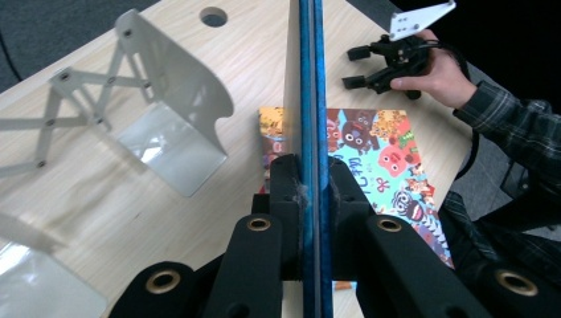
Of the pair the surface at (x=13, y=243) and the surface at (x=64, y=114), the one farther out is the surface at (x=64, y=114).
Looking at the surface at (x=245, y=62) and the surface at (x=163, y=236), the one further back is the surface at (x=245, y=62).
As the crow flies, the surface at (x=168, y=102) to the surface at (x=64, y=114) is 14.1 centimetres.
